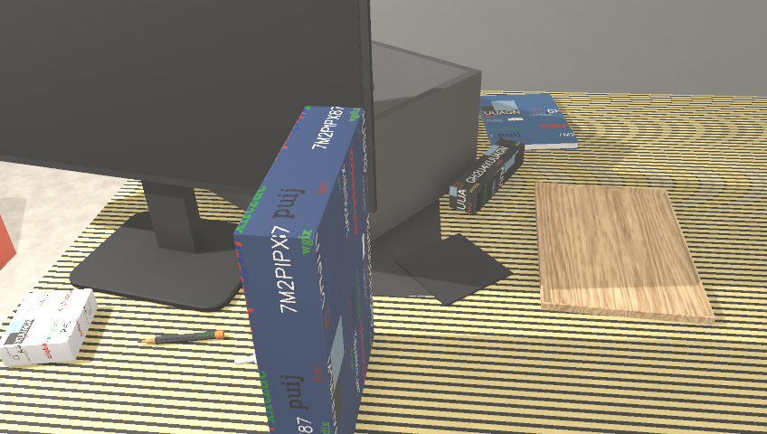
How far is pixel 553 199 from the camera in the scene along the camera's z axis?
93.6 centimetres

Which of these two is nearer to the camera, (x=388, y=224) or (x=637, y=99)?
(x=388, y=224)

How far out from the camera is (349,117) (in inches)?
21.56

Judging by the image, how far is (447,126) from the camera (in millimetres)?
897

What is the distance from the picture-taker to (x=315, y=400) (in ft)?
1.59

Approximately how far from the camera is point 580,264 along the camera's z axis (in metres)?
0.81

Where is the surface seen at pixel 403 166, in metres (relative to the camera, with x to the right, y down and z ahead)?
(0.027, -0.067, 0.856)

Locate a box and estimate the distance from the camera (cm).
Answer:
(48, 327), 69.6 cm

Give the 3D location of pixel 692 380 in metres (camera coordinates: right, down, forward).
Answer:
(0.312, 0.165, 0.650)

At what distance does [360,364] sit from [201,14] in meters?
0.38

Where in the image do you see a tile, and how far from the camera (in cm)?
[453,268], 80.6 cm

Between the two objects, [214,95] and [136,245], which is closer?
[214,95]

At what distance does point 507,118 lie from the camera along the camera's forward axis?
1.15 metres

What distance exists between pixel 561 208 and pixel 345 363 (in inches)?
19.30

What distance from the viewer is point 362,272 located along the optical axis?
1.975ft

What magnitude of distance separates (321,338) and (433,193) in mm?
514

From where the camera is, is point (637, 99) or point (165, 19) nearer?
point (165, 19)

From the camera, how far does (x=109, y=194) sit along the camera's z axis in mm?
2621

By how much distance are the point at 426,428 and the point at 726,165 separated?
701 mm
